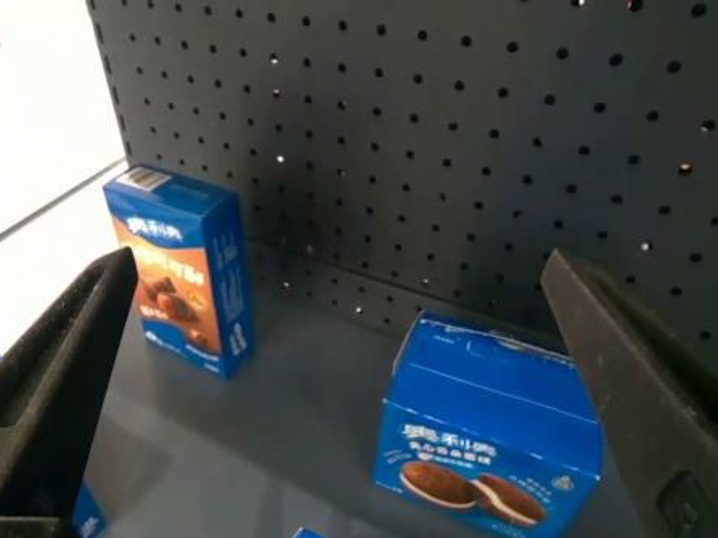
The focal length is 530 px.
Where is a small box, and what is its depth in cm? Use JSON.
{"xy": [179, 273], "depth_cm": 35.6}
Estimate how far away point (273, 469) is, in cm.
35.7
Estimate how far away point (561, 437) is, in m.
0.267
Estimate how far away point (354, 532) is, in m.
0.324
